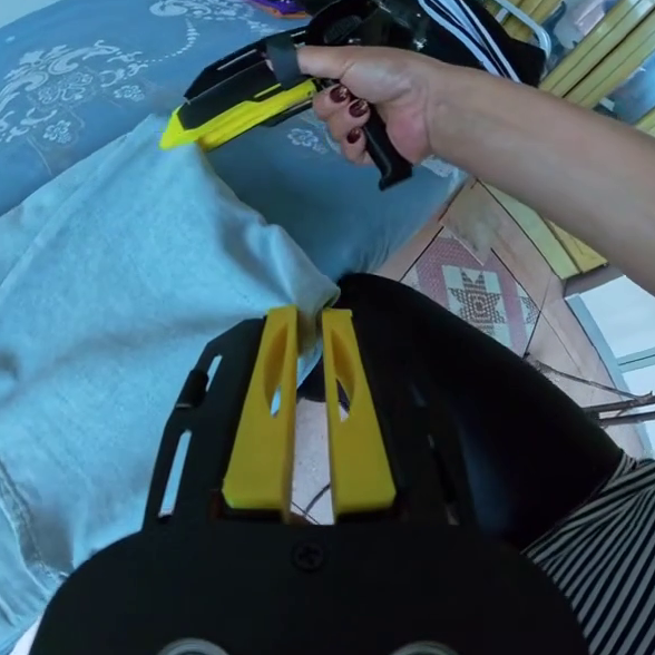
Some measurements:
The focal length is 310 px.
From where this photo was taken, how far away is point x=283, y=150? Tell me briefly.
Point x=283, y=150 appears at a camera distance of 495 millimetres.
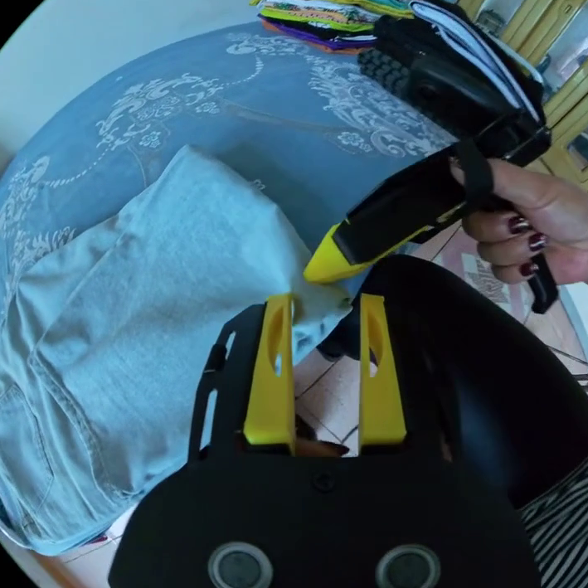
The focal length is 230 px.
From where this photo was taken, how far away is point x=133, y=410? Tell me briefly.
Point x=133, y=410 appears at a camera distance of 253 millimetres.
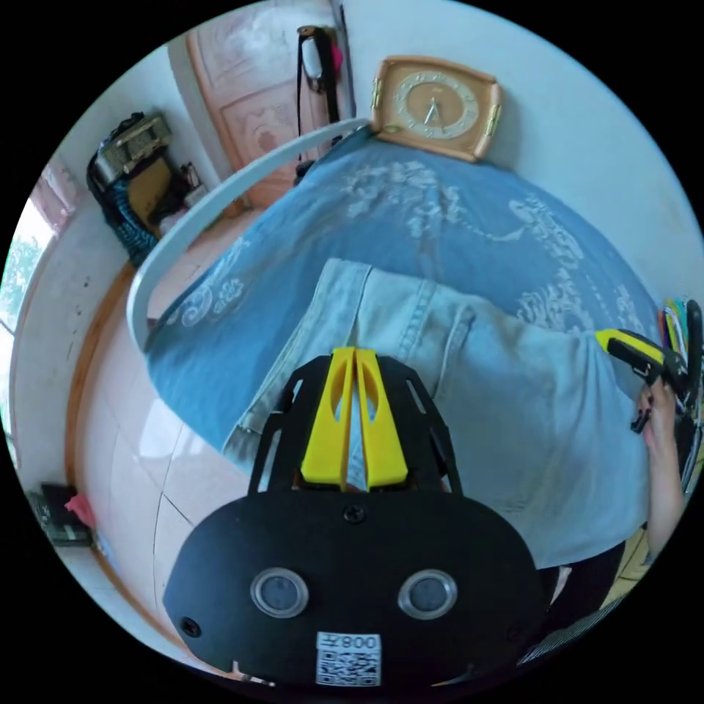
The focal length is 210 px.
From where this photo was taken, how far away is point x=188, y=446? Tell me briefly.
Point x=188, y=446 appears at a camera distance of 1048 millimetres.
